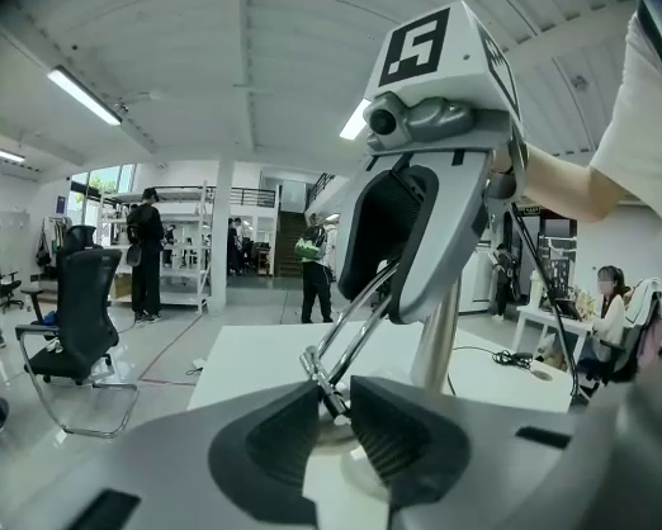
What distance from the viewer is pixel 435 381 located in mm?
226

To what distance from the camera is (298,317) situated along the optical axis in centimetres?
283.5

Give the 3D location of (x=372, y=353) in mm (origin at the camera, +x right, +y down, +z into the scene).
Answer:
(105, 225, 450)

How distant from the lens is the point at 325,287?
239.3cm

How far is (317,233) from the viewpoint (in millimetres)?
2179

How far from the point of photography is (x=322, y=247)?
2.228m

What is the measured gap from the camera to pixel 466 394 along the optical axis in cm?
27.5

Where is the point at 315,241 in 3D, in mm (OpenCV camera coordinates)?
(-178, -266, 2149)

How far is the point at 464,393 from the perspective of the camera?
0.918 feet

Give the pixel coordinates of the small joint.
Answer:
(321,387)

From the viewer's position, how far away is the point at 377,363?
405mm
